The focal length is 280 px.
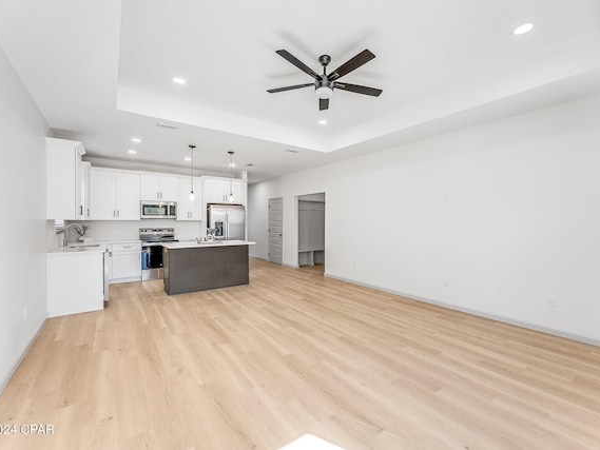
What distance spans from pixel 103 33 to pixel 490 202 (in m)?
4.67

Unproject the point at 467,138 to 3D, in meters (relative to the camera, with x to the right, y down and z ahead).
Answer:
(2.55, -1.31, 4.10)

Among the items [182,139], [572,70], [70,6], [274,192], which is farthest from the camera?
[274,192]

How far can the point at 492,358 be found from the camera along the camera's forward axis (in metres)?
2.70

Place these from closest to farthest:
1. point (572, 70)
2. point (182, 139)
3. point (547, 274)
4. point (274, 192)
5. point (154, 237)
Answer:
point (572, 70), point (547, 274), point (182, 139), point (154, 237), point (274, 192)

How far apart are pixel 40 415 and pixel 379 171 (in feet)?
17.8

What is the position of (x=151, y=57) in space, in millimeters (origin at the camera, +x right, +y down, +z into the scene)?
(-1533, -1742, 2993)

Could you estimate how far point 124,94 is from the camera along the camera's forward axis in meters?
3.71

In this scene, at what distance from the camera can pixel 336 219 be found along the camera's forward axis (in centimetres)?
660

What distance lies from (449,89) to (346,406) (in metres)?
3.80

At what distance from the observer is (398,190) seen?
515cm

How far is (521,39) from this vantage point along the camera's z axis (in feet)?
8.33

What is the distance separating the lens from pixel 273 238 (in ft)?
29.6

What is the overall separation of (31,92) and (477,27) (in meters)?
4.62

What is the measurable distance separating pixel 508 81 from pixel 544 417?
327 centimetres

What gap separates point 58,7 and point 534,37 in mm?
3861

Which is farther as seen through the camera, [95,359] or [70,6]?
[95,359]

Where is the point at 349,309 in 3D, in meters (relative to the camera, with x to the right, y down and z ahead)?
(0.78, 1.31, 4.32)

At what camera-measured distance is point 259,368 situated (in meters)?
2.63

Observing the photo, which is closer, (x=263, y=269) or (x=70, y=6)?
(x=70, y=6)

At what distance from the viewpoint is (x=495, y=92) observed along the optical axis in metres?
3.14

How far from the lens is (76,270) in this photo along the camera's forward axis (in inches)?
170

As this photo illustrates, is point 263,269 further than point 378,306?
Yes
